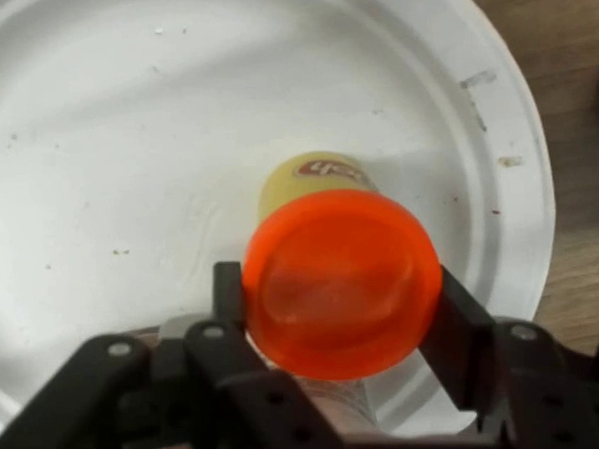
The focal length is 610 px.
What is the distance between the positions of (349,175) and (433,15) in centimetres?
4.6

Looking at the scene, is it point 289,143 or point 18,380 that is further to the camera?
point 18,380

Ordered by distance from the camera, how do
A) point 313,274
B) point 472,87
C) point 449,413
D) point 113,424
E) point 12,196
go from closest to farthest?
point 113,424 → point 313,274 → point 472,87 → point 12,196 → point 449,413

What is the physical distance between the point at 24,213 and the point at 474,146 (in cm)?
14.3

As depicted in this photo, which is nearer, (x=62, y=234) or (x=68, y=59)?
(x=68, y=59)

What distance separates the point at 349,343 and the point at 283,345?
1.6 cm

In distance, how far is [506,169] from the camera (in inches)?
7.18

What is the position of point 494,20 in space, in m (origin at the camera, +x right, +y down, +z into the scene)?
(0.054, -0.058, 0.181)

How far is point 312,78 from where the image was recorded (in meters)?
0.18

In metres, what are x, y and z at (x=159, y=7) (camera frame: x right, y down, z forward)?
(-0.039, -0.061, 0.168)

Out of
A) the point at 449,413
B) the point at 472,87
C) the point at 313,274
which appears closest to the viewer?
the point at 313,274

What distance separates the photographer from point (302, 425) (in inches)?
3.60

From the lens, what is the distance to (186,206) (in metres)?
0.20

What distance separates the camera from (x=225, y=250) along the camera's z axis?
0.680 feet

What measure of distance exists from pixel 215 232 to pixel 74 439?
11.8 cm

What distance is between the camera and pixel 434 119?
0.18m

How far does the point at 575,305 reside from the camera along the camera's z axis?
0.23m

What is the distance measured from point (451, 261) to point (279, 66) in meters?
0.08

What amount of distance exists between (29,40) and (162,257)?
0.268 ft

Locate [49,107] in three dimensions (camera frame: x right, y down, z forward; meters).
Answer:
(-0.077, -0.036, 0.180)

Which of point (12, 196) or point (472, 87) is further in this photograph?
point (12, 196)

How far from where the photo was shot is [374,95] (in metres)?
0.18

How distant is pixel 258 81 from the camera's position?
0.18 metres
